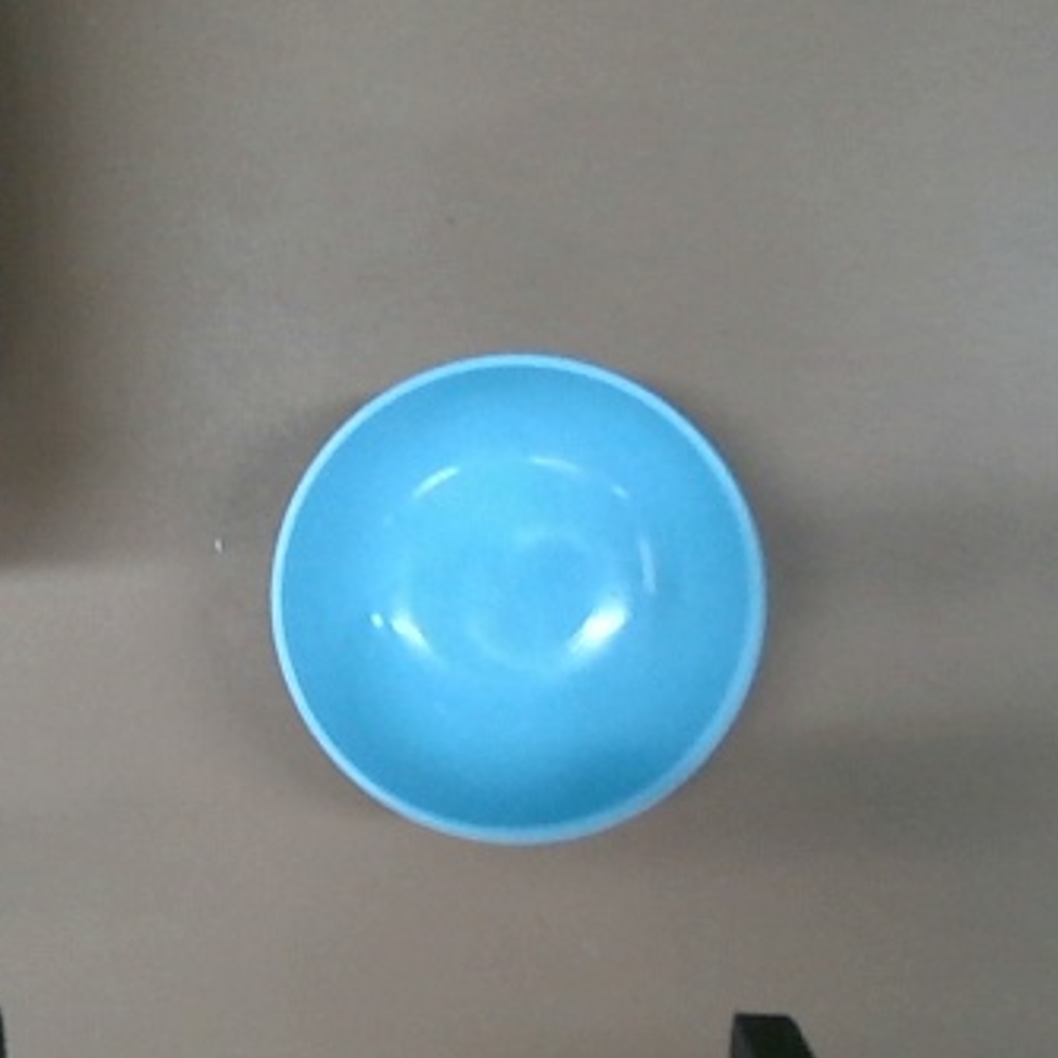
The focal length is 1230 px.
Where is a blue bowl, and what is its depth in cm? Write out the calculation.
Position in the image: (521, 562)
Edge pixels: (274, 598), (764, 598)
Apparent size = 764 - 274 = 490 px
Physical size ≈ 13.8 cm
Depth = focal length * physical size / apparent size = 1230 * 13.8 / 490 = 34.6 cm
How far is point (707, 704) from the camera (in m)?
0.351
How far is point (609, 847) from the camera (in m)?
0.400
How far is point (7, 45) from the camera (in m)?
0.374
